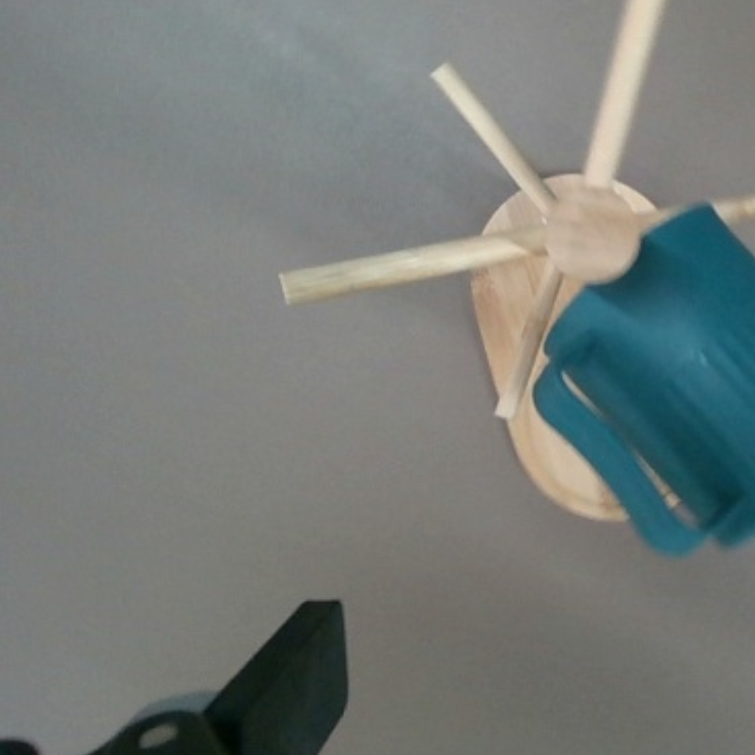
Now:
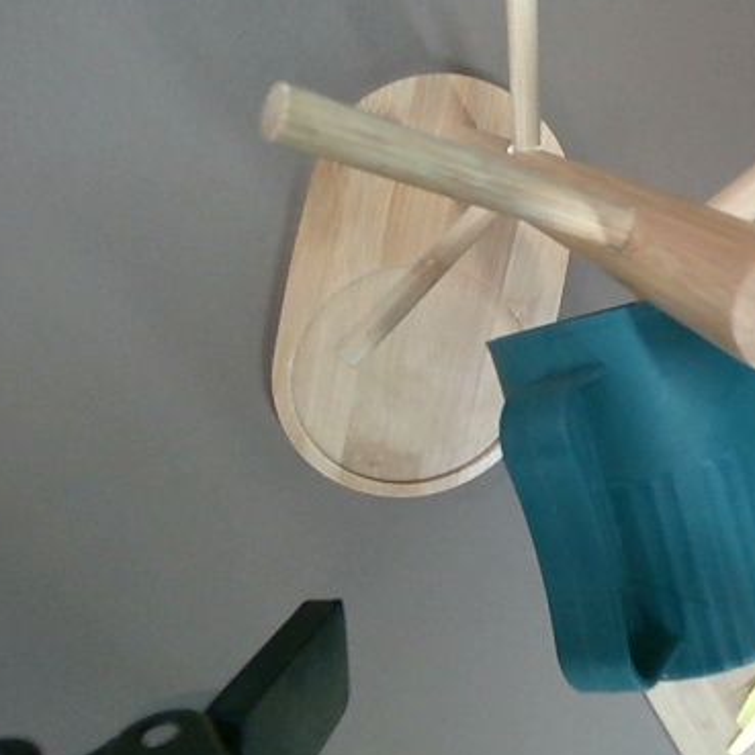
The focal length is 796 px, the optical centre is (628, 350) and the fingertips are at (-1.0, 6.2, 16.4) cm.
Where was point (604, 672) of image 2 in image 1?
[671, 539]
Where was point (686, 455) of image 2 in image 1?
[675, 361]
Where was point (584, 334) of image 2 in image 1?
[573, 317]
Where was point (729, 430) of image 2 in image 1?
[699, 328]
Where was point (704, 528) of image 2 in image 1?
[718, 408]
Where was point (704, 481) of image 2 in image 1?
[696, 372]
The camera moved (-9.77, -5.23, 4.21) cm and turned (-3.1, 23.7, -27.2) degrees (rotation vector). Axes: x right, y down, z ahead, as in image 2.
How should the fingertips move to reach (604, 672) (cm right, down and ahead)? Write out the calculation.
In image 1: (671, 539)
Lens distortion: small
Without the rotation = (671, 539) rotated by (3.1, -23.7, 27.2) degrees = (251, 427)
Shift in x = 251 - 604 = -353 px
Pixels from centre = 251 - 628 = -377 px
Depth = (focal length * move right - pixels from centre * move ahead) / shift = (796 * (-9.77) - (-377) * 4.21) / (-353) = (-7776.92 - (-1587.17)) / (-353) = -6189.75 / (-353) = 17.5 cm
Right of the camera = (x - centre x) * depth / focal length = (604 - 628) * 17.5 / 796 = -0.5 cm
Down from the camera = (y - centre y) * depth / focal length = (672 - 350) * 17.5 / 796 = 7.1 cm
From the fingertips = (right, down, depth) - fingertips = (-0.5, 7.1, 17.5) - (-1.0, 6.2, 16.4) = (0.5, 0.9, 1.1) cm
Between the fingers? maybe
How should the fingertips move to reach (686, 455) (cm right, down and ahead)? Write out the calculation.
In image 1: (675, 361)
Lens distortion: small
Without the rotation = (675, 361) rotated by (3.1, -23.7, 27.2) degrees = (346, 259)
Shift in x = 346 - 686 = -340 px
Pixels from centre = 346 - 628 = -282 px
Depth = (focal length * move right - pixels from centre * move ahead) / shift = (796 * (-9.77) - (-282) * 4.21) / (-340) = (-7776.92 - (-1187.22)) / (-340) = -6589.7 / (-340) = 19.4 cm
Right of the camera = (x - centre x) * depth / focal length = (686 - 628) * 19.4 / 796 = 1.4 cm
Down from the camera = (y - centre y) * depth / focal length = (455 - 350) * 19.4 / 796 = 2.6 cm
From the fingertips = (right, down, depth) - fingertips = (1.4, 2.6, 19.4) - (-1.0, 6.2, 16.4) = (2.4, -3.6, 3.0) cm
Between the fingers? no
